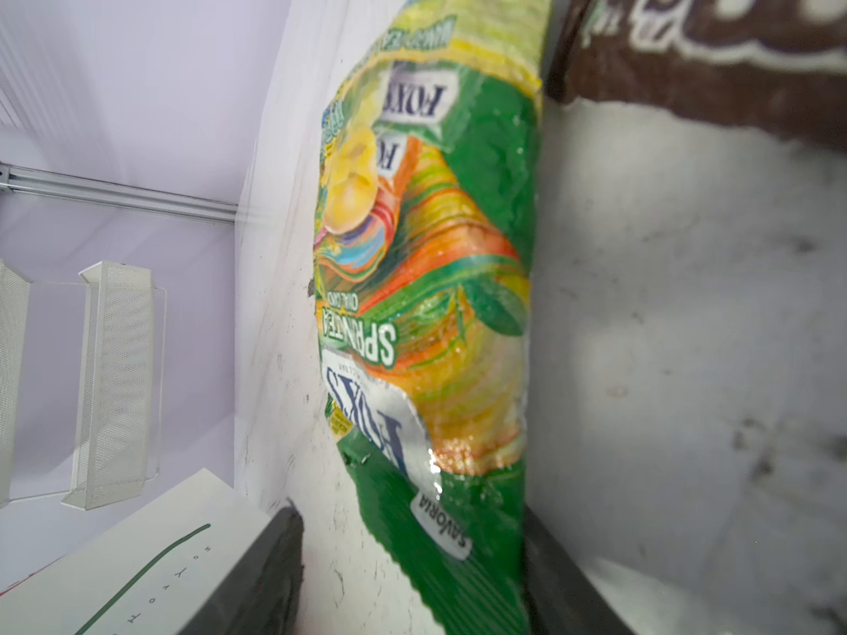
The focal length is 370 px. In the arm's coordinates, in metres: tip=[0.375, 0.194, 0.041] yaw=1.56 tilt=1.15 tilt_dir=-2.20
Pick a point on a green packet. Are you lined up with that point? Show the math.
Green packet: pixel (426, 201)
Spot straight below the gripper: (430, 512)
Gap right in the picture ≈ 0.015 m
Gap up in the picture ≈ 0.074 m
Picture right, in the arm's axes = (cos(yaw), sin(yaw)) = (cos(1.56), sin(1.56)) = (0.011, 1.000)
Picture up, in the arm's axes = (-sin(yaw), cos(yaw)) = (-1.000, 0.011)
Move = gap right × picture right + gap up × picture up = 0.015 × (0.011, 1.000) + 0.074 × (-1.000, 0.011) = (-0.074, 0.016) m
Target = tip + move = (0.375, 0.194) + (-0.074, 0.016) = (0.301, 0.210) m
Length of the move = √((-0.074)² + 0.016²) = 0.076 m
Lined up (within 0.02 m)? 0.076 ≥ 0.02, so no
